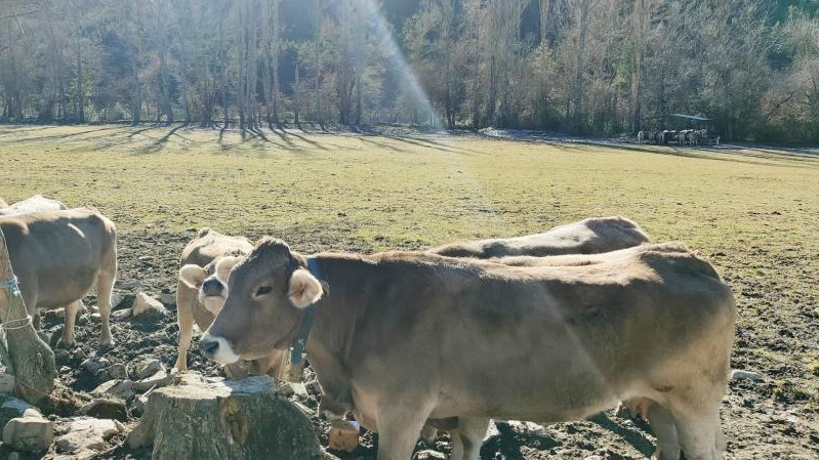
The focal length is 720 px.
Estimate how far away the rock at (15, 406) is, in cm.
650.4
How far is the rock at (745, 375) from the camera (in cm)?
754.3
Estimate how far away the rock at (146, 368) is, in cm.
781.6
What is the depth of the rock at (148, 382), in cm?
731.6
